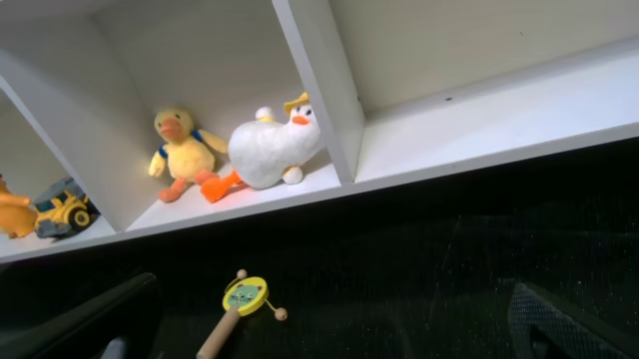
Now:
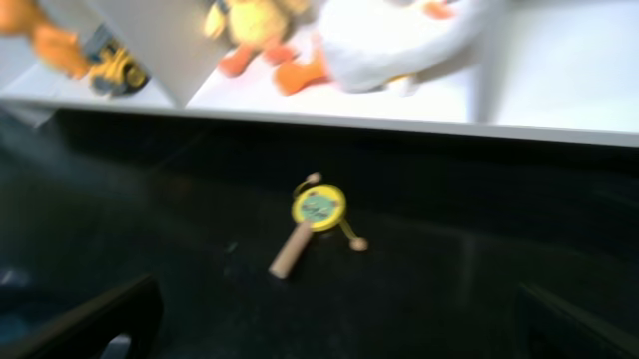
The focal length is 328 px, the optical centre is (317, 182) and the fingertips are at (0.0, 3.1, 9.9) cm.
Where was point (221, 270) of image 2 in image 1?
out of view
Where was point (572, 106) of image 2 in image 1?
[404, 160]
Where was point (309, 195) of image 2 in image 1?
[237, 287]
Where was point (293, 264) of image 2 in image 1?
[221, 347]
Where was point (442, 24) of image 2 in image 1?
[306, 126]
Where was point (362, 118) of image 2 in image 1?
[267, 202]
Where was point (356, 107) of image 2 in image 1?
[264, 197]
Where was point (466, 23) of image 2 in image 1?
[319, 124]
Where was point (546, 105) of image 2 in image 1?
[389, 164]
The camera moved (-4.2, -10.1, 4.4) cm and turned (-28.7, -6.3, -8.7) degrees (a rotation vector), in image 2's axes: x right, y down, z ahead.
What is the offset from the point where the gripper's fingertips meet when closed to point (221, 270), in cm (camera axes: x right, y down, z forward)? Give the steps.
In image 1: out of view, so can't triangulate
Depth ≈ 33.5 cm
Right of the camera = (x - centre x) * depth / focal length = (221 - 317) * 33.5 / 328 = -9.8 cm
Down from the camera = (y - centre y) * depth / focal length = (270 - 182) * 33.5 / 328 = 9.0 cm
Offset = (right, down, depth) - fingertips = (-9.8, 9.0, 33.5) - (0.0, 3.1, 9.9) = (-9.8, 5.9, 23.6) cm
Between the fingers? no
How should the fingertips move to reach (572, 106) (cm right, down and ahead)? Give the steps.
In image 1: (404, 160)
Lens distortion: small
Corrected for the turn = (404, 160) rotated by (28.7, 6.3, 8.7) degrees = (481, -10)
Shift in y = -10 - 106 = -116 px
Pixels from centre = -10 - 182 = -192 px
Depth = (focal length * move down - pixels from centre * move ahead) / shift = (328 * (-10.1) - (-192) * 4.4) / (-116) = (-3312.8 - (-844.8)) / (-116) = -2468 / (-116) = 21.3 cm
Right of the camera ≈ 16.8 cm
Down from the camera ≈ -5.0 cm
Offset = (right, down, depth) - fingertips = (16.8, -5.0, 21.3) - (0.0, 3.1, 9.9) = (16.8, -8.1, 11.4) cm
Between the fingers? no
